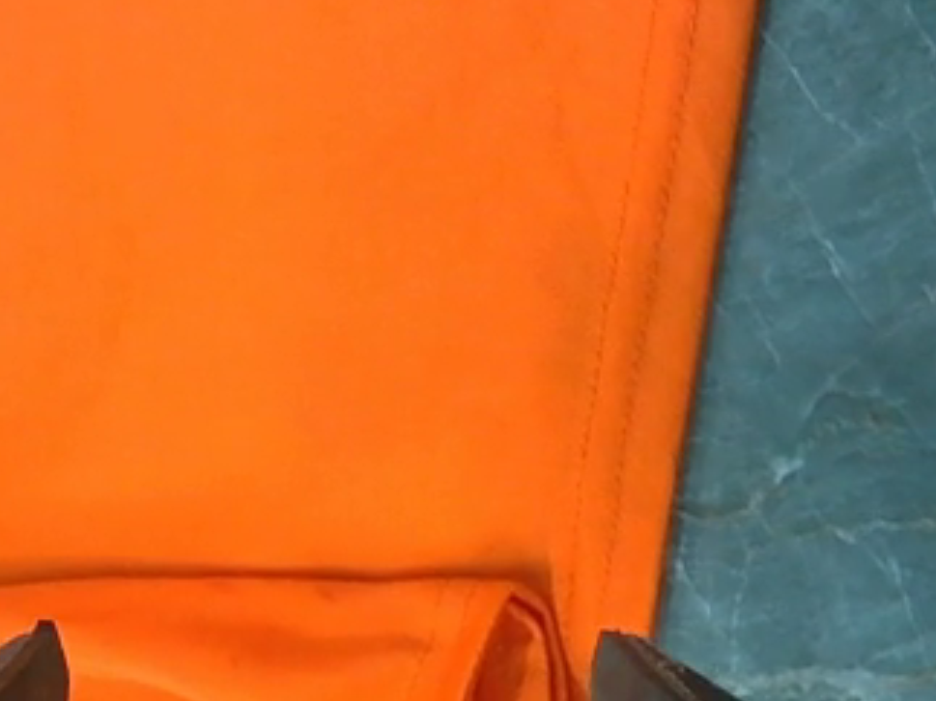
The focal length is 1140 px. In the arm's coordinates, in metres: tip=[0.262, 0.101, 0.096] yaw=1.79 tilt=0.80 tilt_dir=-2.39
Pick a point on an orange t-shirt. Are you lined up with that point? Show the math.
Orange t-shirt: at (152, 224)
Spot straight below the gripper: (525, 531)
Offset right in the image ≈ -0.085 m
Offset up in the image ≈ 0.061 m
Image right, in the arm's axes = (cos(yaw), sin(yaw)) = (cos(1.79), sin(1.79)) = (-0.217, 0.976)
Image up, in the arm's axes = (-sin(yaw), cos(yaw)) = (-0.976, -0.217)
Move = offset right × image right + offset up × image up = -0.085 × (-0.217, 0.976) + 0.061 × (-0.976, -0.217) = (-0.041, -0.096) m
Goal = tip + move = (0.262, 0.101) + (-0.041, -0.096) = (0.221, 0.005) m
Distance to move = √((-0.041)² + (-0.096)²) = 0.104 m
Lined up (within 0.02 m)? 0.104 ≥ 0.02, so no
